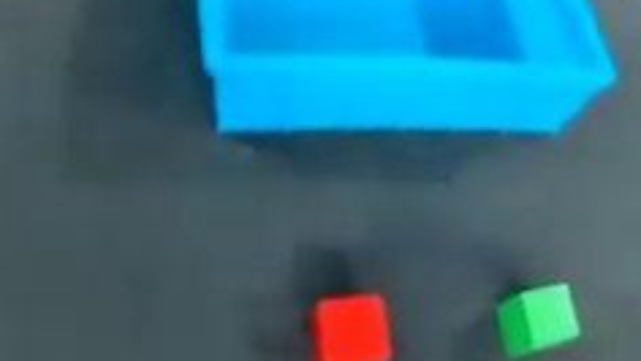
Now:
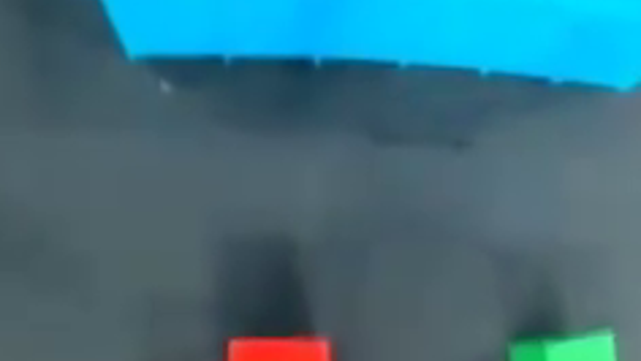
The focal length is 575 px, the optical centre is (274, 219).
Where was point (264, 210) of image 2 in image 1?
[323, 229]
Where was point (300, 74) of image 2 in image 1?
[334, 136]
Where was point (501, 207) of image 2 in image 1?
[478, 218]
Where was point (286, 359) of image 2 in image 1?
[358, 310]
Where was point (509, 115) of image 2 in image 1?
[476, 157]
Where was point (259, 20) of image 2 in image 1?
[313, 103]
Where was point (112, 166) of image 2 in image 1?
[215, 206]
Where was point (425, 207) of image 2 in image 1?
[427, 221]
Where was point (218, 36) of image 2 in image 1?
[283, 115]
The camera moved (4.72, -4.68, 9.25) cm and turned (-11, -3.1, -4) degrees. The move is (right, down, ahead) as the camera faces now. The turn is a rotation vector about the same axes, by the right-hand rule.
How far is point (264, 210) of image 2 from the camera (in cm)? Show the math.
Same point in image 1: (323, 229)
Lens distortion: small
Without the rotation = (323, 229) rotated by (11, 3.1, 4) degrees = (359, 122)
Parallax in x = 359 - 264 = 95 px
Pixels from centre = 359 - 274 = 85 px
Depth = (focal length * move right - pixels from centre * move ahead) / parallax = (575 * 4.72 - 85 * 9.25) / 95 = (2714 - 786.25) / 95 = 1927.75 / 95 = 20.3 cm
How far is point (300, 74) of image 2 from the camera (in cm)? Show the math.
Same point in image 1: (334, 136)
Lens distortion: small
Without the rotation = (334, 136) rotated by (11, 3.1, 4) degrees = (379, 23)
Parallax in x = 379 - 300 = 79 px
Pixels from centre = 379 - 274 = 105 px
Depth = (focal length * move right - pixels from centre * move ahead) / parallax = (575 * 4.72 - 105 * 9.25) / 79 = (2714 - 971.25) / 79 = 1742.75 / 79 = 22.1 cm
